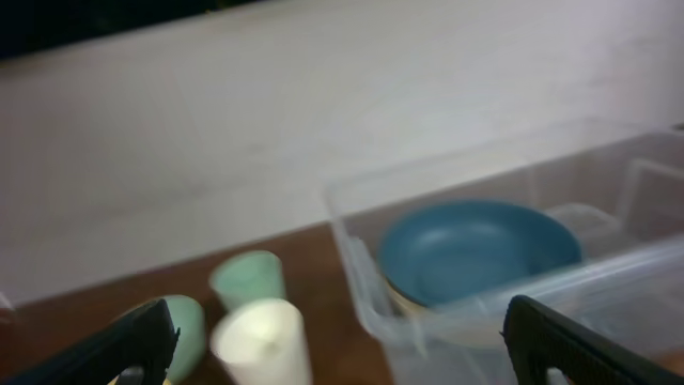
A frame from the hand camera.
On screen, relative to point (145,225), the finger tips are lower.
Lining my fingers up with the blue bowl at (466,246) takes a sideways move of 157 mm to the right.
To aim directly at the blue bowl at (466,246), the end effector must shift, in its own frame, down.
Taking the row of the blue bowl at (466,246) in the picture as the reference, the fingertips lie below it.
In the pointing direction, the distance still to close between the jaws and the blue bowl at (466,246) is 294 mm.
